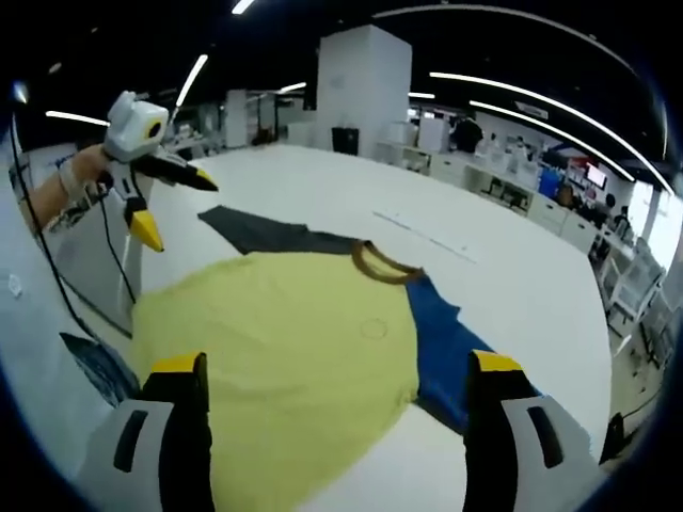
(1) Depth estimate for the point at 233,360, please. Report lengths in millimetres. A rough figure will do. Tell me briefly.
Solution: I'd say 224 mm.
(2) What distance is the point at 244,198 from the camera at, in millimetres? A rough figure will do. Tell me briefly.
Solution: Roughly 659 mm from the viewpoint.
(3) quick check: the point at 218,102 or the point at 332,90 closer to cam? Tell me briefly.
Solution: I'd say the point at 332,90.
(4) Tell me how far it is between the point at 218,102 and the point at 244,198. Report lengths in millimetres. A rough figure will do. Tell me briefly.
Solution: Somewhere around 6431 mm.
